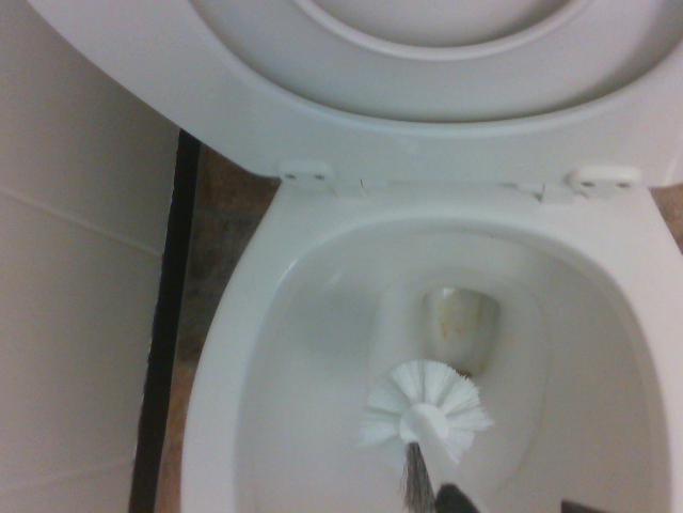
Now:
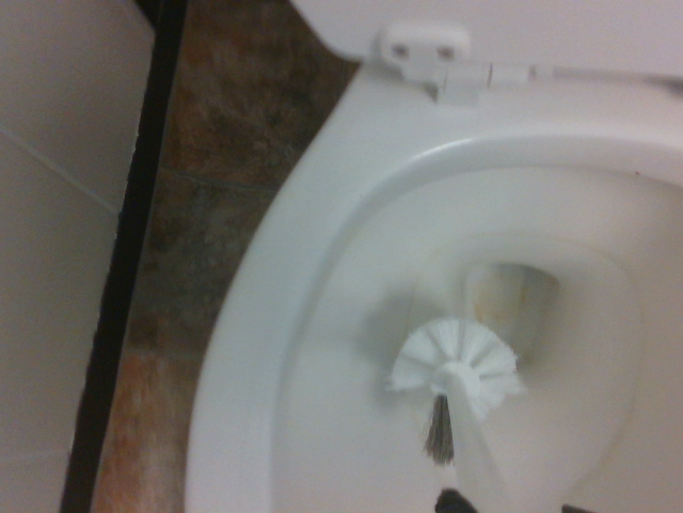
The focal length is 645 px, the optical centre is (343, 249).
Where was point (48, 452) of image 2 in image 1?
[115, 465]
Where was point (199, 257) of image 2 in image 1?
hidden
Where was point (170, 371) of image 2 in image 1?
hidden
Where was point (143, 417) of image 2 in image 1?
hidden
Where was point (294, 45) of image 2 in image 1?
hidden
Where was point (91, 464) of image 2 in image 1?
[150, 472]
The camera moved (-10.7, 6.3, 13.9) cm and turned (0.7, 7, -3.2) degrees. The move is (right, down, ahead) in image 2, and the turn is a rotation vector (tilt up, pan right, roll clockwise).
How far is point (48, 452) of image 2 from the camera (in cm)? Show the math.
Same point in image 1: (115, 465)
Lens distortion: small
With the camera's turn undone = (115, 465) rotated by (-0.7, -7, 3.2) degrees = (8, 470)
Disparity in x = 8 - 48 = -40 px
Pixels from centre = 8 - 343 = -335 px
Depth = (focal length * move right - pixels from centre * move ahead) / disparity = (645 * (-10.7) - (-335) * 13.9) / (-40) = (-6901.5 - (-4656.5)) / (-40) = -2245 / (-40) = 56.1 cm
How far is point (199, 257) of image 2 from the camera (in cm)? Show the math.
Same point in image 1: hidden, so can't triangulate
Estimated depth: about 67.7 cm
